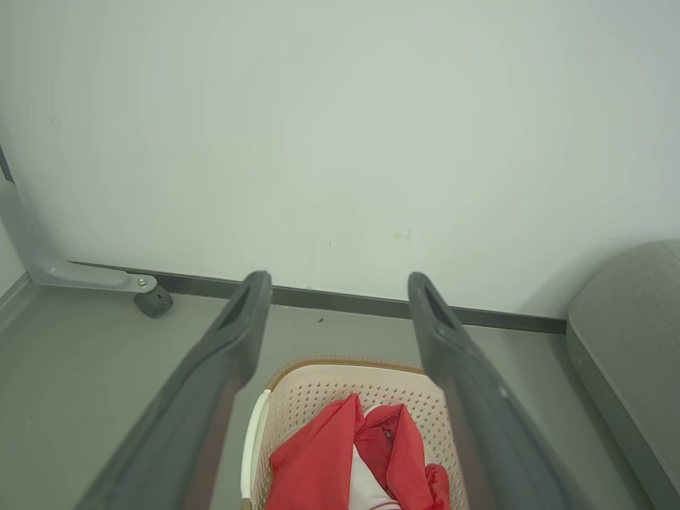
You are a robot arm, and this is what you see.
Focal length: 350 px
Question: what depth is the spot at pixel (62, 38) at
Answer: 445 millimeters from the camera.

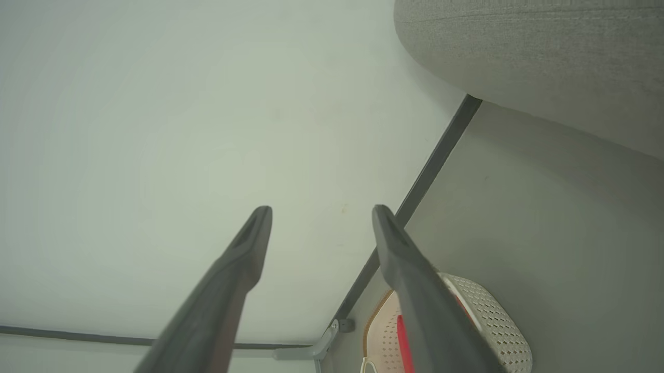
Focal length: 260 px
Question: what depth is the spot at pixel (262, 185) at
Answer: 621 millimeters from the camera.

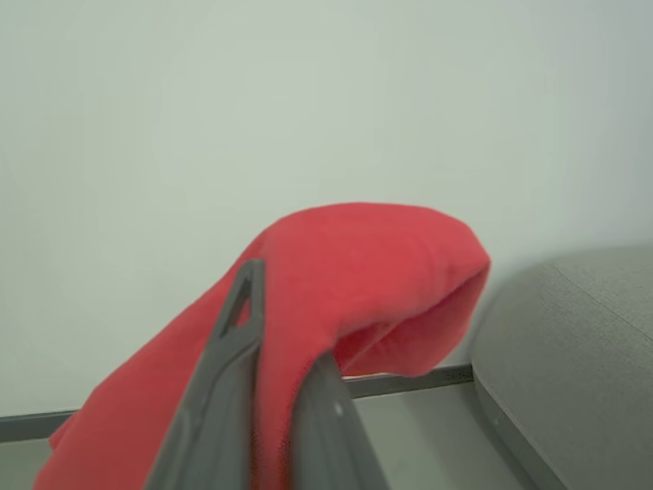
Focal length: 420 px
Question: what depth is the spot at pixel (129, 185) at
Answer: 459 millimeters from the camera.

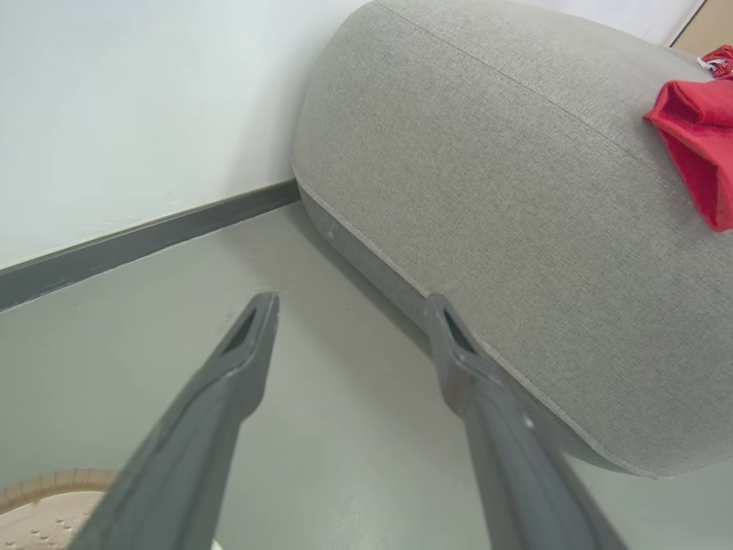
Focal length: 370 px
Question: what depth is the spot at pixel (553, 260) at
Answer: 326 millimeters from the camera.

